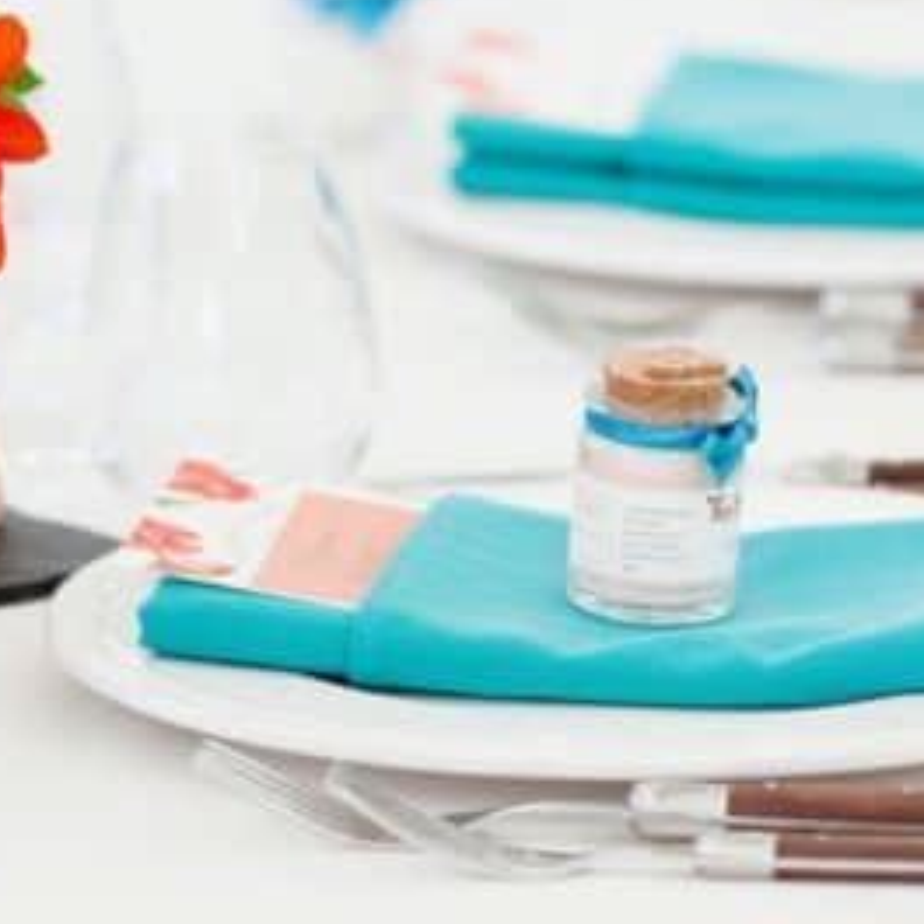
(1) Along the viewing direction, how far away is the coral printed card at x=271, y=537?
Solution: I'd estimate 144.7cm.
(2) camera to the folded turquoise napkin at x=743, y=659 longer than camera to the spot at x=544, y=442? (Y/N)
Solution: N
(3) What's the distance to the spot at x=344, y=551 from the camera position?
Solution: Close to 145.0cm.
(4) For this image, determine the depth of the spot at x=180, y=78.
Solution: Roughly 201.3cm.
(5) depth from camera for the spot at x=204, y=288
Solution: About 156.1cm from the camera.
